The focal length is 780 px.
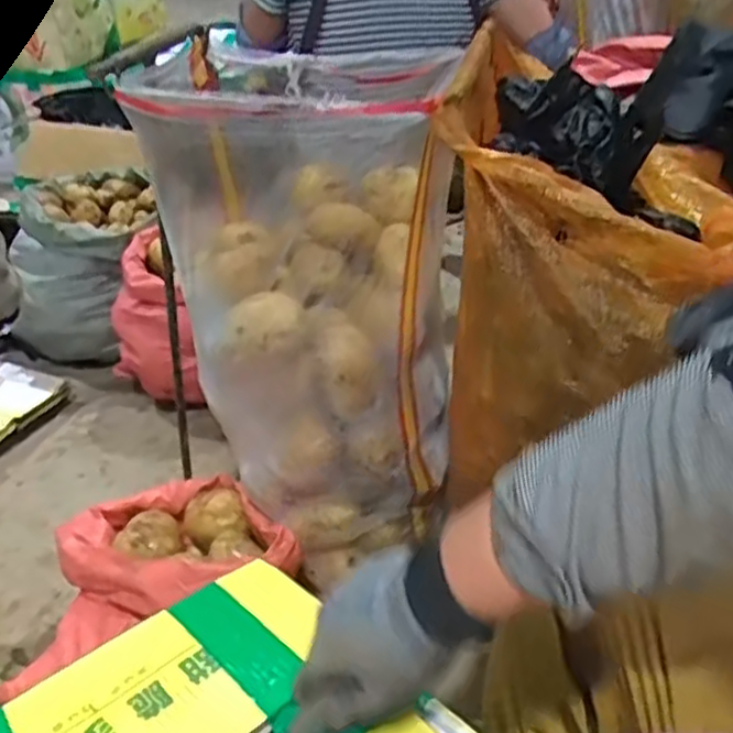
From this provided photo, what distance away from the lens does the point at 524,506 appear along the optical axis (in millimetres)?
381

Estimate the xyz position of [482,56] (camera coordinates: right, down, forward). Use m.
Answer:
(0.098, -0.263, 0.662)

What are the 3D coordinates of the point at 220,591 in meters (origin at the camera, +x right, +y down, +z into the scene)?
(-0.109, 0.168, 0.584)

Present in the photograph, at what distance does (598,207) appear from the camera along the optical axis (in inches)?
23.56

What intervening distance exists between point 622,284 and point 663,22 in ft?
4.602

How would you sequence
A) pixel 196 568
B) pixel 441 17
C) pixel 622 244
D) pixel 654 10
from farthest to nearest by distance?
pixel 654 10
pixel 441 17
pixel 196 568
pixel 622 244

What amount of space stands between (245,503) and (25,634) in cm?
35.4

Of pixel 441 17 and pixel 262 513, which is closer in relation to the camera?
pixel 262 513

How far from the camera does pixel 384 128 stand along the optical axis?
619 mm

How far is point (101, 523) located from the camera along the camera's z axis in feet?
3.279

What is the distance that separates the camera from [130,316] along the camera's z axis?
1.289 m

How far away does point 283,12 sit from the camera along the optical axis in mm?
1356

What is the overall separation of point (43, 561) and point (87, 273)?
54.8cm

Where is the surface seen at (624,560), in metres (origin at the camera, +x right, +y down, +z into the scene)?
(0.119, 0.090, 0.360)

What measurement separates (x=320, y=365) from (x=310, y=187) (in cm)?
21.8

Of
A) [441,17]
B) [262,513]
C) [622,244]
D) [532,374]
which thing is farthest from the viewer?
[441,17]

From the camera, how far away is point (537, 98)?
639 mm

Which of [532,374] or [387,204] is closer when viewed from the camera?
[532,374]

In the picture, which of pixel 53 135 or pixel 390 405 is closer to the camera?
pixel 390 405

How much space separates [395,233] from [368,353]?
13.8cm

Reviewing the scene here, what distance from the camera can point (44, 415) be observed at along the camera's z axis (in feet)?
4.566

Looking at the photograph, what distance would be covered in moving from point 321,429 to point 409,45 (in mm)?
850

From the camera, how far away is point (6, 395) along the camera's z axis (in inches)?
55.05
